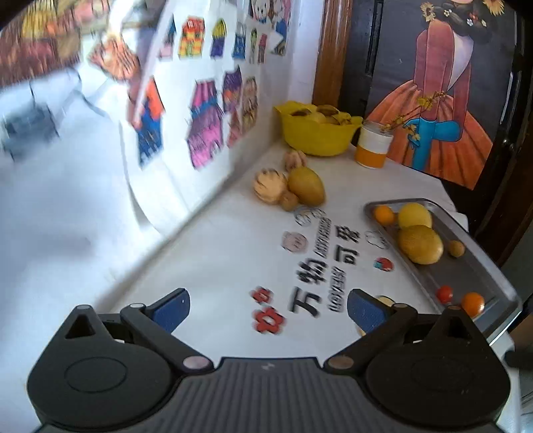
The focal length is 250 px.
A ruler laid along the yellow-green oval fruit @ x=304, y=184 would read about 0.071 meters.
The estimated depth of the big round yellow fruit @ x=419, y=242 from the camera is 0.287 meters.
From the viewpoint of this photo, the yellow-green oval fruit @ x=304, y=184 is 0.371 meters away.
